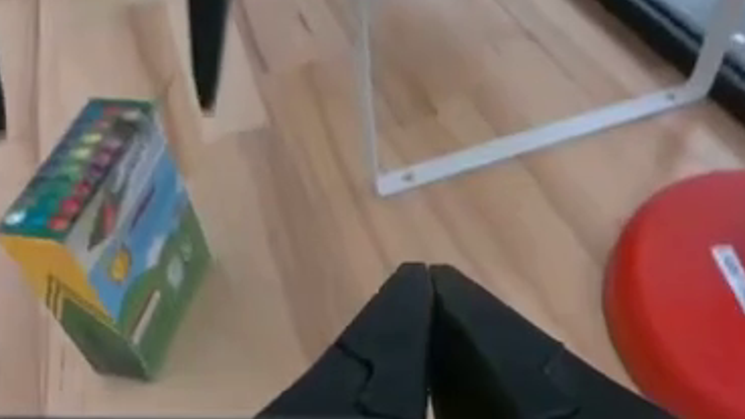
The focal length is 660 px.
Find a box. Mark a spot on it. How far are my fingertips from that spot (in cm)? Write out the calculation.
Where the fingertips would meet: pixel (436, 289), depth ≈ 10.9 cm
Box: pixel (98, 231), depth ≈ 23.3 cm
Forward = object depth − fingertip depth = 23.3 − 10.9 = 12.4 cm
Right of the fingertips ≈ -10.8 cm
Down from the fingertips ≈ 0.1 cm
Distance = √(forward² + right² + down²) = √(12.4² + (-10.8)² + 0.1²) = 16.4 cm
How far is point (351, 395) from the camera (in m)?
0.06
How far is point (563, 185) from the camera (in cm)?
34.9
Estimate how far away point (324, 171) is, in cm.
36.5
